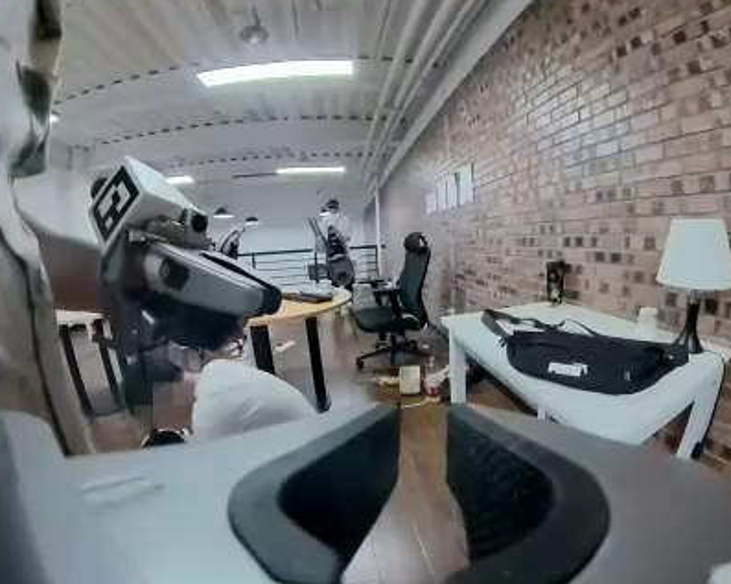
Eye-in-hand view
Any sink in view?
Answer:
no
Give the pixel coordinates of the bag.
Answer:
(590, 360)
